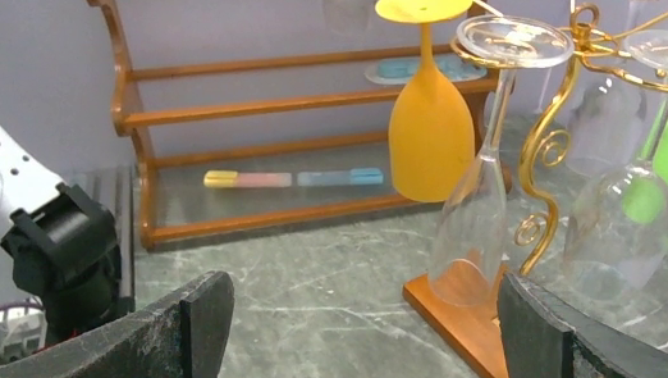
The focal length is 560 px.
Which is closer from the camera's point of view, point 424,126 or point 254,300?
point 424,126

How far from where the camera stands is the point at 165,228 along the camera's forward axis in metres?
0.707

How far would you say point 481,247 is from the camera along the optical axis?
41.1cm

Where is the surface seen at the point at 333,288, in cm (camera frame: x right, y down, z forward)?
(0.0, 11.5, 63.8)

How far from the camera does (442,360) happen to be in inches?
21.64

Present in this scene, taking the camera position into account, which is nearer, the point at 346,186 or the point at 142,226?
the point at 142,226

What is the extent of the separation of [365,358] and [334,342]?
38 mm

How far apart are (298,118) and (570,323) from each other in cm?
78.3

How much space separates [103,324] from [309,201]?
29.1 cm

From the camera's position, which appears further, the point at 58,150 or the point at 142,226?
the point at 58,150

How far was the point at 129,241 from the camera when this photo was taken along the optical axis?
2.333 ft

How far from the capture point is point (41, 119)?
0.789 metres

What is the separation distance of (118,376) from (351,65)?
75.4 centimetres

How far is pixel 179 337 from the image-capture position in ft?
0.375

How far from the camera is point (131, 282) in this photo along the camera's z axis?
0.657 metres

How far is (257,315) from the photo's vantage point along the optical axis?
1.995ft

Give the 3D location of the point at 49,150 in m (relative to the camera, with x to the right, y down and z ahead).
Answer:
(-0.395, -0.052, 0.815)

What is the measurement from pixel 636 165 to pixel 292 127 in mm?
587

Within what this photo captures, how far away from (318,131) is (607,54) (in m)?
0.551

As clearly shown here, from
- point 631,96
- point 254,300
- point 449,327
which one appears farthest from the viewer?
point 254,300

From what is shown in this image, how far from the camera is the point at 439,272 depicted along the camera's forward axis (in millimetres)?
439

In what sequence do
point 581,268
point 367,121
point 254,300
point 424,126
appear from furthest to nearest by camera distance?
1. point 367,121
2. point 254,300
3. point 424,126
4. point 581,268

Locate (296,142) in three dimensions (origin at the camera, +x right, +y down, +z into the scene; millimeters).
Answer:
(-55, -69, 859)
